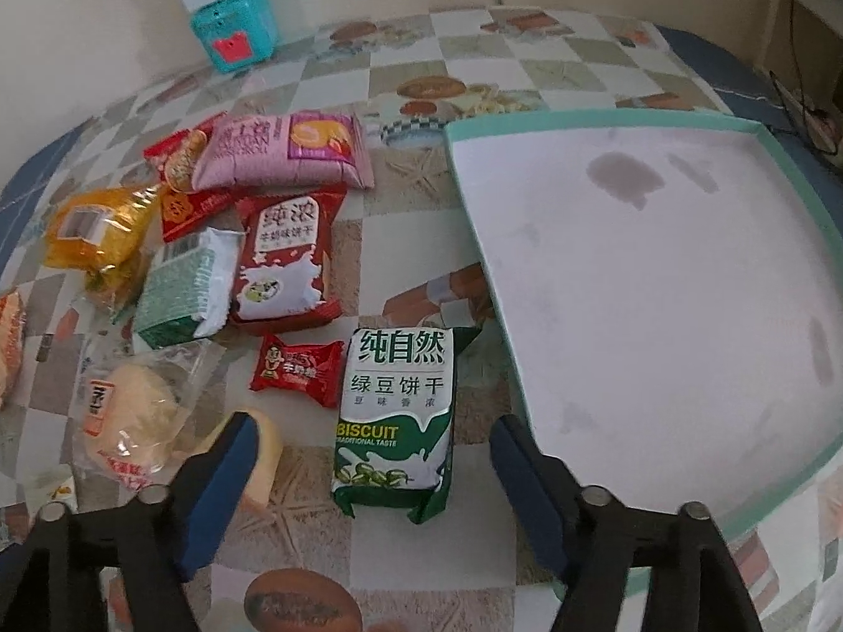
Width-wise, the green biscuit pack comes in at 1.6 in.
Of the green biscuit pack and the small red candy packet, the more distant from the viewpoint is the small red candy packet.
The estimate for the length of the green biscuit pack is 2.7 in.
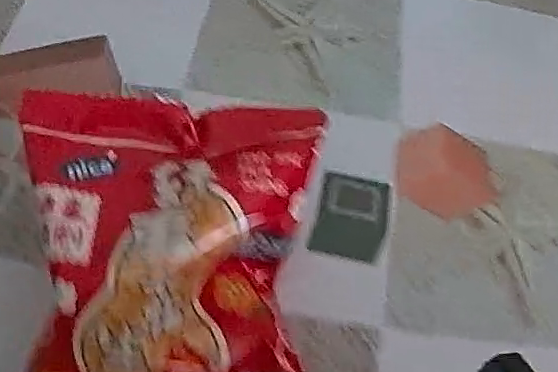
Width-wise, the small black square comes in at 0.8 in.
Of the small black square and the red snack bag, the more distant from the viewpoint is the small black square.
